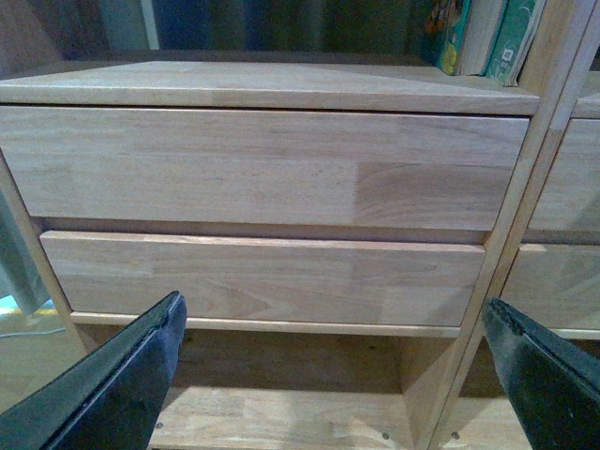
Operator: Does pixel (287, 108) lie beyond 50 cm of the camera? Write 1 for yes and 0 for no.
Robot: 0
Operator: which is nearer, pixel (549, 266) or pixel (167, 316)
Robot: Pixel (167, 316).
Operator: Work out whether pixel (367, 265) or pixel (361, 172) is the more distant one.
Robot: Pixel (367, 265).
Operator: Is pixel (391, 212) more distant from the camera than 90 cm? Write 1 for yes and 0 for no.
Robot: 0
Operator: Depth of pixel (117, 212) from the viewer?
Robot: Approximately 44.9 cm.
